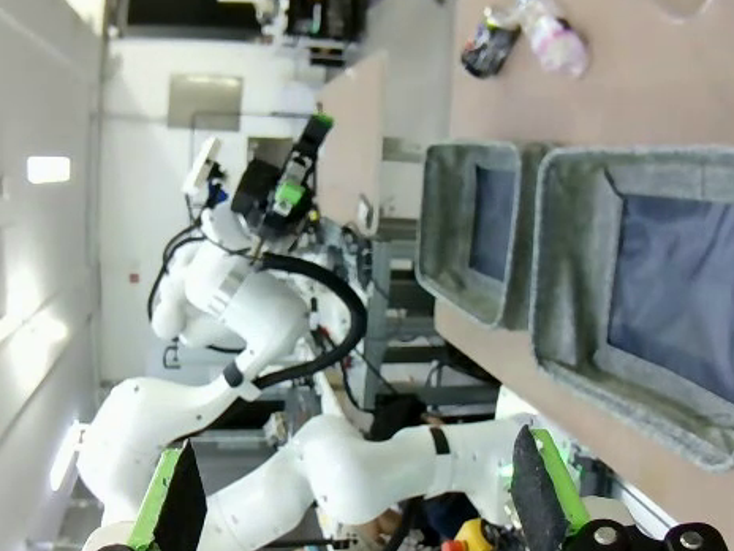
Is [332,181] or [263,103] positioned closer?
[332,181]

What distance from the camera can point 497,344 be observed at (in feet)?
2.67

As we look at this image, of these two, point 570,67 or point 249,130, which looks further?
point 249,130

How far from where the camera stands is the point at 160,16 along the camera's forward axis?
5290 mm

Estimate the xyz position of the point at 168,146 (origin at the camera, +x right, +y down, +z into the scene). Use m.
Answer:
(-1.915, -1.274, 5.309)

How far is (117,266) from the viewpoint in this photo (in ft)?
17.00

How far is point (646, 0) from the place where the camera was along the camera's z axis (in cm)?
48.9

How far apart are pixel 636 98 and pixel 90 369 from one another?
5.31 m

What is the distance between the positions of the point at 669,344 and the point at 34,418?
12.789 feet

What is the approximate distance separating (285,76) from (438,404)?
422.1cm

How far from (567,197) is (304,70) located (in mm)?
5478

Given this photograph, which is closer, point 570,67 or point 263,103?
point 570,67

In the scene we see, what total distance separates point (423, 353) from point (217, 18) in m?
4.67

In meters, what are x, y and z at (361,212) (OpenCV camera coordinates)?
(-0.017, -0.205, 1.890)

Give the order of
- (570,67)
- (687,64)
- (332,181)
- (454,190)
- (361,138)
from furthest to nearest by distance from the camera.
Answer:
(332,181), (361,138), (454,190), (570,67), (687,64)

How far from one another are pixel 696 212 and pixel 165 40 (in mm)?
5856

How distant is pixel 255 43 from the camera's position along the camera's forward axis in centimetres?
549.6

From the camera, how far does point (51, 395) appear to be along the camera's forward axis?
373.8 cm

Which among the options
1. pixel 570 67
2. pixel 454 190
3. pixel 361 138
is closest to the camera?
pixel 570 67

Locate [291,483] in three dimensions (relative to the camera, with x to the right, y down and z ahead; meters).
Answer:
(-0.113, 0.319, 0.841)

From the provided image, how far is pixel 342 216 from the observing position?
2.13m

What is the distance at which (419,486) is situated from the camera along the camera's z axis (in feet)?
2.79

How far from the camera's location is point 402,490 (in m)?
0.83
